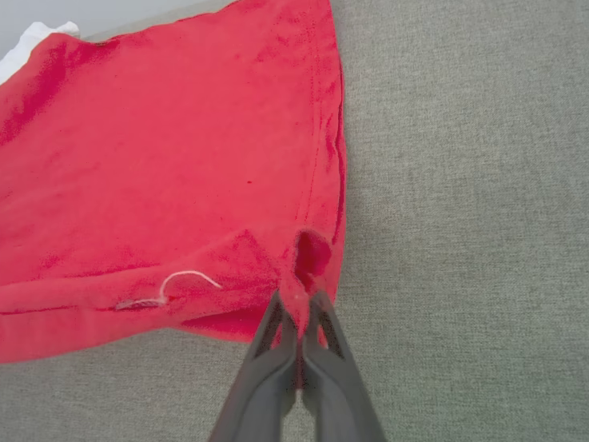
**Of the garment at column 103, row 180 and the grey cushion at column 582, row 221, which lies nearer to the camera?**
the grey cushion

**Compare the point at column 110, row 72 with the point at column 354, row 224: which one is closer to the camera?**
the point at column 354, row 224

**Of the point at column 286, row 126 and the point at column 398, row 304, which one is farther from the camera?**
the point at column 286, row 126

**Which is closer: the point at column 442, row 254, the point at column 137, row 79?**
the point at column 442, row 254

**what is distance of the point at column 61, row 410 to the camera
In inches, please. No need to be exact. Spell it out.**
eight inches

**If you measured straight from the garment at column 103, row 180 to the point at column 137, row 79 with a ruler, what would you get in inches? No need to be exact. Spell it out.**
three inches

